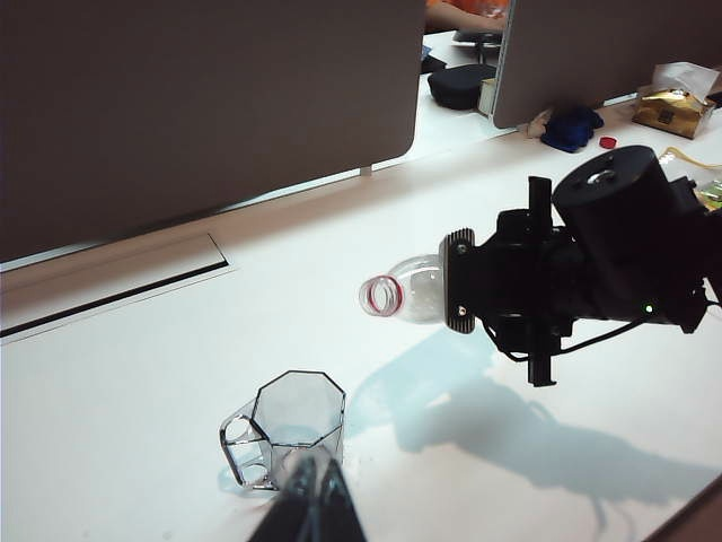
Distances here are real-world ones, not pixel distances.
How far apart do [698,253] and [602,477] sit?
0.908ft

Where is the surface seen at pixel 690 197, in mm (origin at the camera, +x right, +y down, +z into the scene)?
(204, -48, 328)

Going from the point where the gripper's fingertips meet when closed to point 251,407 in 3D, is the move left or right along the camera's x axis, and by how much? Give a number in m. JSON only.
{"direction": "left", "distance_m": 0.093}

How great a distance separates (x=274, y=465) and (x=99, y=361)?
29.3 centimetres

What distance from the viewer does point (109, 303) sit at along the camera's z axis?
2.231 feet

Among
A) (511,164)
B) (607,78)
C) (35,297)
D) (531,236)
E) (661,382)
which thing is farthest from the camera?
(607,78)

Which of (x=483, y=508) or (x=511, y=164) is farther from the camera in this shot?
(x=511, y=164)

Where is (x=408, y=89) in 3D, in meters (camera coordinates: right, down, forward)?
(0.066, -0.313, 0.881)

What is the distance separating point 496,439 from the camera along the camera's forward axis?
1.745 ft

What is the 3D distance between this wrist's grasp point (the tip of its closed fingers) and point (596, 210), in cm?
28.9

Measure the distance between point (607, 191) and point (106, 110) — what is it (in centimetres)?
60.3

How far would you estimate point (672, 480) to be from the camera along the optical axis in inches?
19.71

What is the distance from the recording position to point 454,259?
0.38 meters

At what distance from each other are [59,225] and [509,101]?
0.83 meters

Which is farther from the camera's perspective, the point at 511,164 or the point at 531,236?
the point at 511,164

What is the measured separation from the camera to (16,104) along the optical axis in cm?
59.6

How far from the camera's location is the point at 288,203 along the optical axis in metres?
0.88

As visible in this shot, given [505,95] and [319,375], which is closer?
[319,375]

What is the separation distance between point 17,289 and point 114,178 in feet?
0.65

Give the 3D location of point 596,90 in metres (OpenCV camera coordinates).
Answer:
(0.508, -0.408, 1.159)

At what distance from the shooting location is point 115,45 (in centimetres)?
61.2

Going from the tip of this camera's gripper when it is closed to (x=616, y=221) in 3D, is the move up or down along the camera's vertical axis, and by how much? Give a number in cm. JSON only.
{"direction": "up", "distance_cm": 7.0}

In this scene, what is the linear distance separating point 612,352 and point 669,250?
0.34 metres

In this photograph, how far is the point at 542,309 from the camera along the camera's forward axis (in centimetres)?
40.1

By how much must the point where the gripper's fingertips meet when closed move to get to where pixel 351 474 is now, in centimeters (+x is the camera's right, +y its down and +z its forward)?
(-0.9, 15.9, 40.4)

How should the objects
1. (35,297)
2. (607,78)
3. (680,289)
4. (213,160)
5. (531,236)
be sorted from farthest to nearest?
(607,78)
(213,160)
(35,297)
(531,236)
(680,289)

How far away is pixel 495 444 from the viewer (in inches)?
20.75
